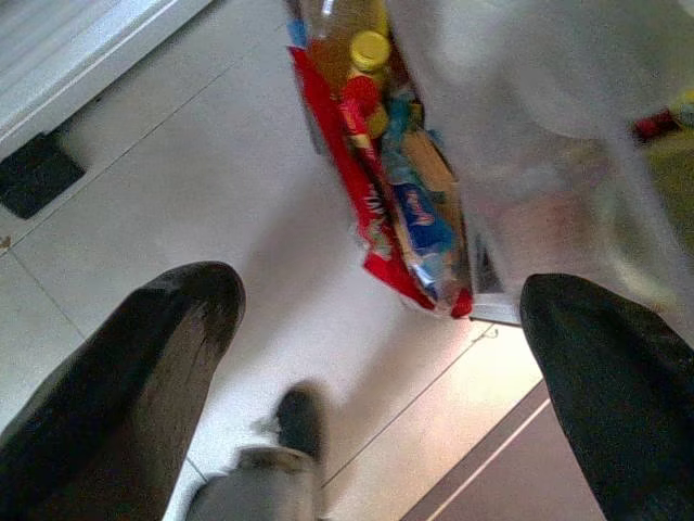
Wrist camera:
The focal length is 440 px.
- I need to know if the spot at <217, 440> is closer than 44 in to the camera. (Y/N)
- Y
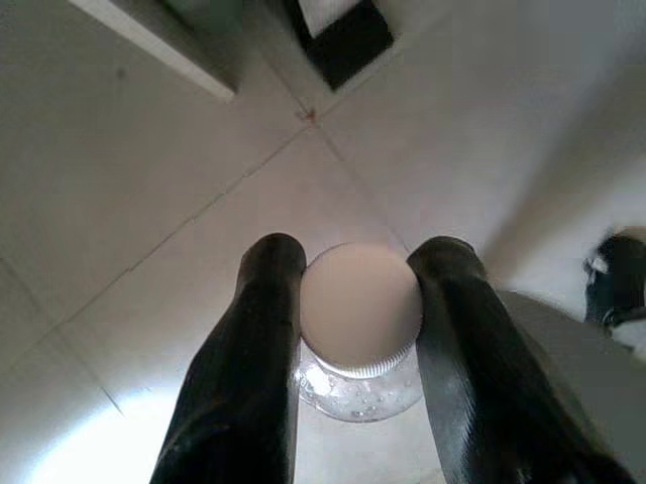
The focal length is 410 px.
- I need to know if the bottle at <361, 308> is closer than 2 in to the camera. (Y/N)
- N
